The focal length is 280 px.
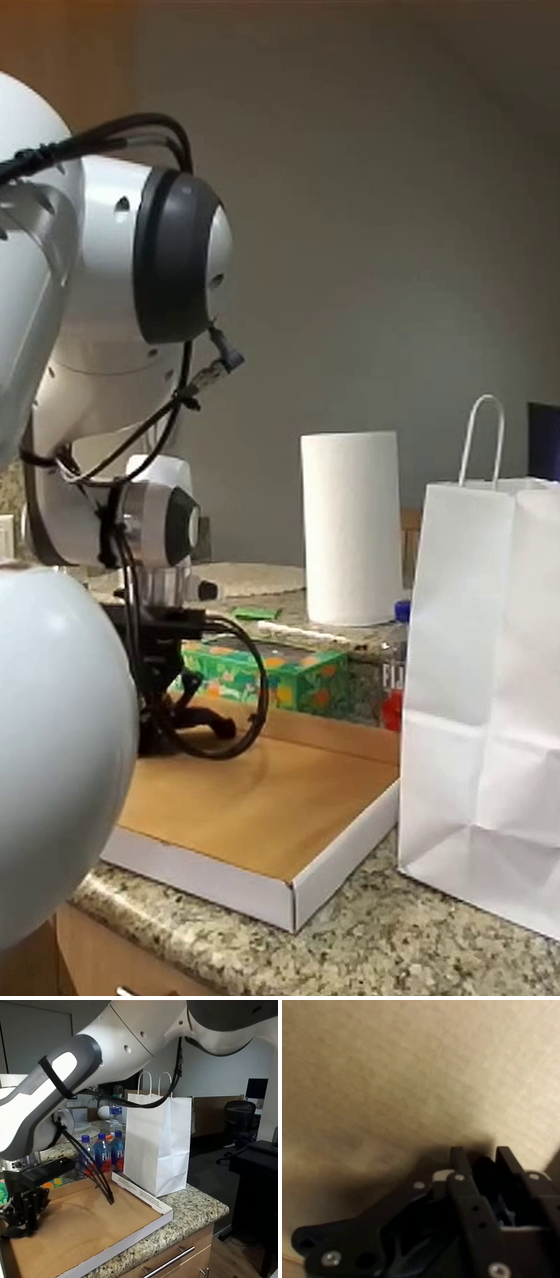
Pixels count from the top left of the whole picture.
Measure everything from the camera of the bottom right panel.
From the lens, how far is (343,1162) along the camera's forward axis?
6.72 inches

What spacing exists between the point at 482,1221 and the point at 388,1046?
105 mm

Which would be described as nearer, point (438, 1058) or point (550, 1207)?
point (550, 1207)

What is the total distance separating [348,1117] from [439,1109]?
0.052m

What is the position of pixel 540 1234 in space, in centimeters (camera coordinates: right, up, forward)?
(4.0, -3.2, 9.3)

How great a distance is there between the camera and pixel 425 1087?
16.0 centimetres

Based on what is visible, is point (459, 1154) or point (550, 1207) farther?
point (459, 1154)

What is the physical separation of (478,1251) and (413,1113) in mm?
102

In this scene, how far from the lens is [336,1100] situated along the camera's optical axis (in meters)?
0.160

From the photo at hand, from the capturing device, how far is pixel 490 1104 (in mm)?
164

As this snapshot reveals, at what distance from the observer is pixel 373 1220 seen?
0.325 ft

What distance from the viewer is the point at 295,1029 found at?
0.488ft

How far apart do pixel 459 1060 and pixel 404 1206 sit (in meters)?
0.090

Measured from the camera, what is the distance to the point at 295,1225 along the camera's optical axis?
18.0cm

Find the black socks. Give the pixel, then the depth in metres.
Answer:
[485,1169], 0.165 metres

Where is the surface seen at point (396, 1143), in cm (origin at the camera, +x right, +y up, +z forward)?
(-1.4, -0.3, 16.9)

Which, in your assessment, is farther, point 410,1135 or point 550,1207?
point 410,1135

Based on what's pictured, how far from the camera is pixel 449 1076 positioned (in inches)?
6.25
